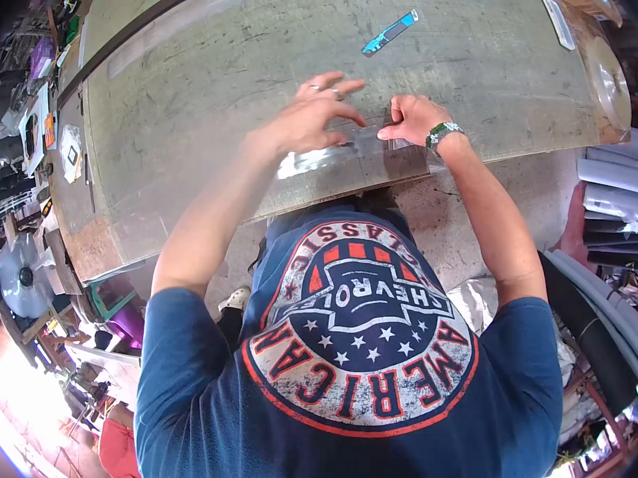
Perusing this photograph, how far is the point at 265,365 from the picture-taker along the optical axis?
0.179 m

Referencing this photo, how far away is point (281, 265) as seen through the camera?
1.095ft

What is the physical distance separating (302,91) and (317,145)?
0.096 metres

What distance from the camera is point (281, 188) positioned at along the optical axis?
43.4 cm

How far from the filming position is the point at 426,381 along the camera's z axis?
145 millimetres

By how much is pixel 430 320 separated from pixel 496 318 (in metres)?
0.128

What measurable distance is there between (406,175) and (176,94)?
0.486m

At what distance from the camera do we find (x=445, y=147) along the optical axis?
11.14 inches

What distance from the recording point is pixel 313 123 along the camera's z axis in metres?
0.289

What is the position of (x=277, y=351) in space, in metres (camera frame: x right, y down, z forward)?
(-0.035, 0.094, 0.189)

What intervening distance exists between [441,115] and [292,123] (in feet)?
0.718

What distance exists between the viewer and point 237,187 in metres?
0.277

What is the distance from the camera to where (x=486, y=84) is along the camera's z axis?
0.342 meters

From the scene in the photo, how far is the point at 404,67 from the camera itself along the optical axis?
34.9 cm

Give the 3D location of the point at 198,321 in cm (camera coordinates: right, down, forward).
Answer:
(-13.6, 9.4, 24.3)

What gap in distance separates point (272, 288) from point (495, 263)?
0.307m

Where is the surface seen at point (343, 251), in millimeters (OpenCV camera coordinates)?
(27, 15, 274)
